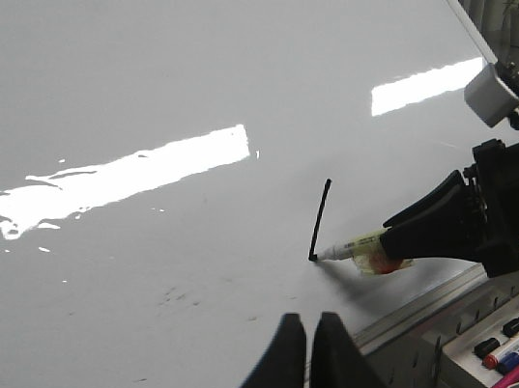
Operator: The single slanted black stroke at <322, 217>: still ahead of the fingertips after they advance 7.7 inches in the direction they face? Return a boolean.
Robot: true
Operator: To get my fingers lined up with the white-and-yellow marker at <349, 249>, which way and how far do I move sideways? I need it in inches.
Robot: right: 1.4 inches
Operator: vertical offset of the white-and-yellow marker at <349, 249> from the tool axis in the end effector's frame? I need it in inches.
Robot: down: 3.5 inches
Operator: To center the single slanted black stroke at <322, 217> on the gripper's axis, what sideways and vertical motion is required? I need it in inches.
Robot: right: 0.6 inches / down: 3.1 inches
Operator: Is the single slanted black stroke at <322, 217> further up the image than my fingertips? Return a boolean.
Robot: true
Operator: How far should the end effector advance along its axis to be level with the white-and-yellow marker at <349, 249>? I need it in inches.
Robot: 9.7 inches
